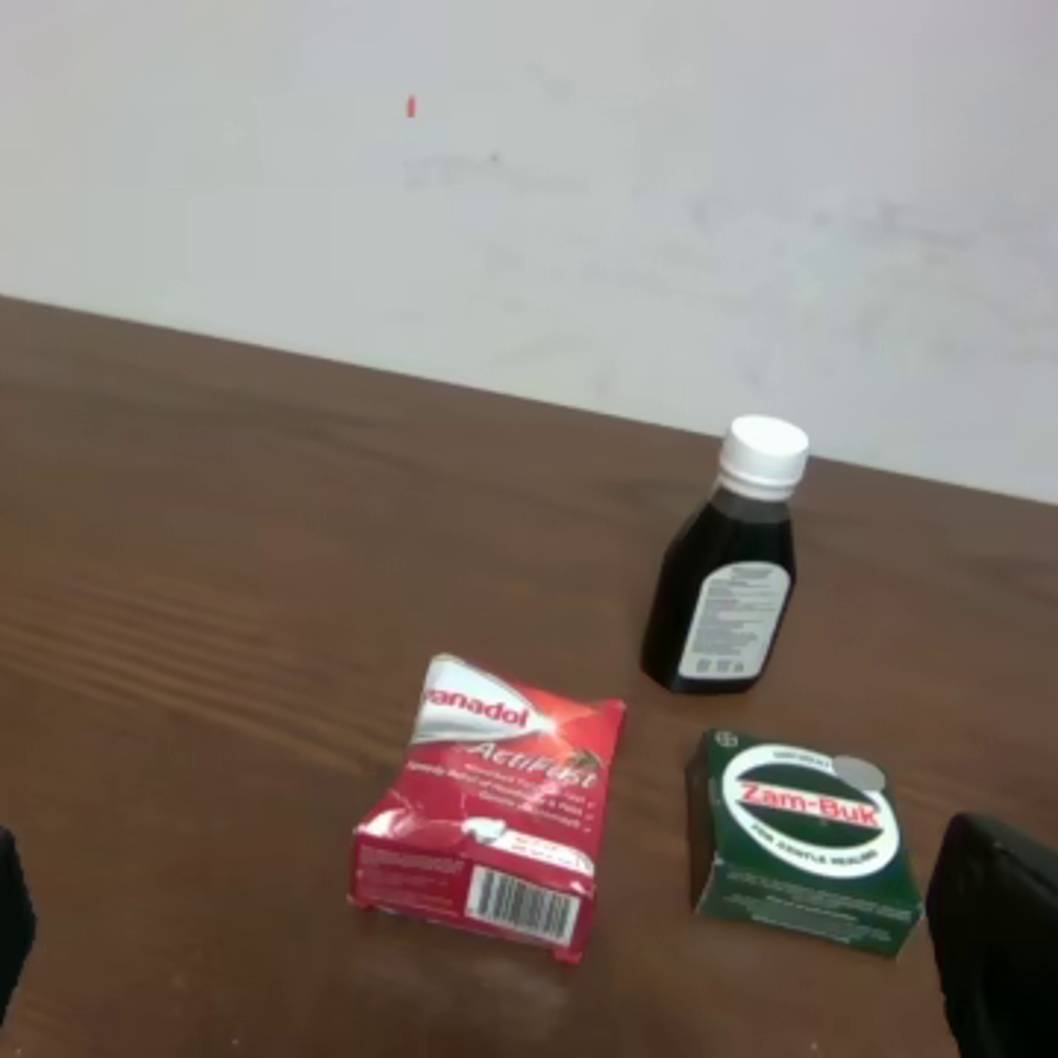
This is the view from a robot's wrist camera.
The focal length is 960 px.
**Let's figure out how wide the white cap is. Use metres. Format: JSON**
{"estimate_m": 0.028}

**Determine whether the red Panadol packet is wider than 0.027 meters. Format: JSON**
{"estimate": true}

**Which is closer: the green Zam-Buk box, the white cap? Format: JSON**
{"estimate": "green Zam-Buk box"}

